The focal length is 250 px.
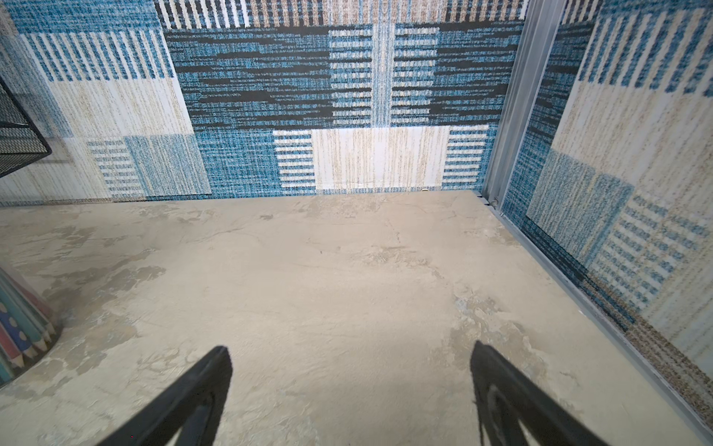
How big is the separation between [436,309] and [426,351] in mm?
49

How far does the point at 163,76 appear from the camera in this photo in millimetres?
410

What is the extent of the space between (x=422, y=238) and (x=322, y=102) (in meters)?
0.274

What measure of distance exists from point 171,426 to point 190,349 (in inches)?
8.02

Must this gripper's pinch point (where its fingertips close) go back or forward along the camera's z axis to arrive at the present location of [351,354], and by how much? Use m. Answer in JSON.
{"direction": "forward", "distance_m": 0.131}

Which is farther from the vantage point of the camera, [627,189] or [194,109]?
[194,109]

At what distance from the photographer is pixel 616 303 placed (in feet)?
0.946

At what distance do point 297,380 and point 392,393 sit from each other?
78mm

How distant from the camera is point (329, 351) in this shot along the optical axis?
228mm

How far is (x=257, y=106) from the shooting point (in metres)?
0.436

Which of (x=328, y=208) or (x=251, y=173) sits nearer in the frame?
(x=328, y=208)

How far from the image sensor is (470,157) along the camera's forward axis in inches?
18.97

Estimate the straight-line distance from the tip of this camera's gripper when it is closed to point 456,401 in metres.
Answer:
0.151

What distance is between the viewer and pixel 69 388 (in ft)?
0.671

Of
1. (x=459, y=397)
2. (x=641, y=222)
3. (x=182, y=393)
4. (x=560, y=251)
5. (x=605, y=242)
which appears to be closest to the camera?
(x=182, y=393)

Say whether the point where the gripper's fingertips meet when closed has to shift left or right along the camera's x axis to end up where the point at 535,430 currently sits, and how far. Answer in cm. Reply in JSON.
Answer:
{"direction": "right", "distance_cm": 4.8}

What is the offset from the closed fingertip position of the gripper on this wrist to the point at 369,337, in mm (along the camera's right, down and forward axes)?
(17, 54, 144)

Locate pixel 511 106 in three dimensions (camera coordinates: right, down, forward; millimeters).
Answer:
(270, -180, 428)

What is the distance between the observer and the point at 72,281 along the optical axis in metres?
0.303

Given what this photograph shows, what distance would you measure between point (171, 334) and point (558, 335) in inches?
14.56

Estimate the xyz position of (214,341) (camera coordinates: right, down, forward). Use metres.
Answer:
(-0.130, 0.107, 0.237)

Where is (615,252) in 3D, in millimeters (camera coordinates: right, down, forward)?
(301, 34, 287)

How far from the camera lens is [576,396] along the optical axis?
0.195 m

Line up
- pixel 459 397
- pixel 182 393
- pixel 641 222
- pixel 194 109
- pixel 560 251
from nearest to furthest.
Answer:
pixel 182 393 < pixel 459 397 < pixel 641 222 < pixel 560 251 < pixel 194 109

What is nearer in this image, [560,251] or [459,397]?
[459,397]

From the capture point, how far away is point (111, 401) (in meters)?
0.197

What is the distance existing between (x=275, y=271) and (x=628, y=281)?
40.0cm
